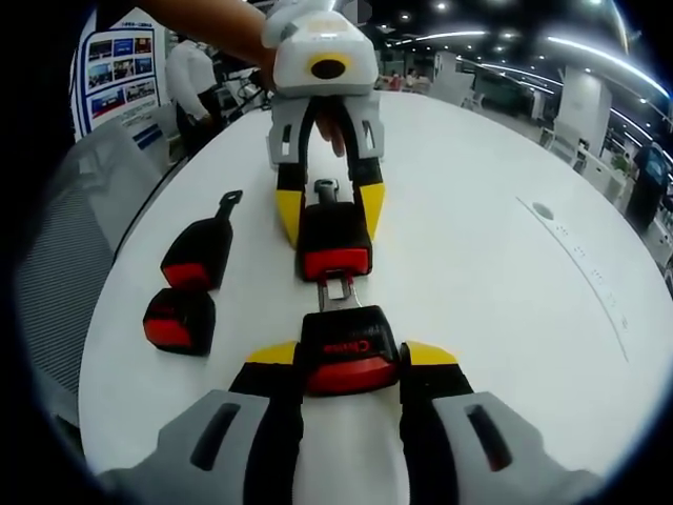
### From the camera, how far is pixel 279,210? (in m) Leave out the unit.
0.229

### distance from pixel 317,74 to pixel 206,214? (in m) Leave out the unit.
0.204

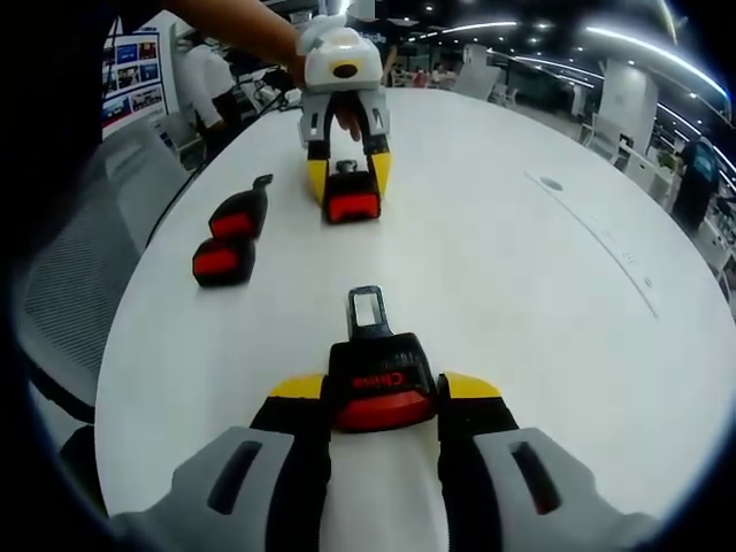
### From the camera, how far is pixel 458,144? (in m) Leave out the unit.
0.405

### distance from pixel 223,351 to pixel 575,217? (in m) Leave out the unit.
0.415

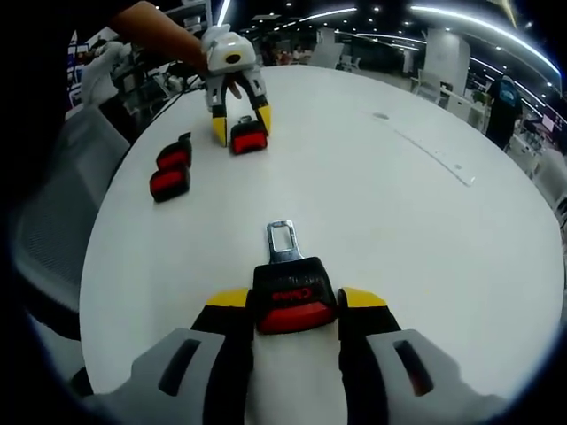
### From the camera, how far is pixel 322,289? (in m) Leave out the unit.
0.103

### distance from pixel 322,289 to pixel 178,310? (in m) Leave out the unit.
0.112

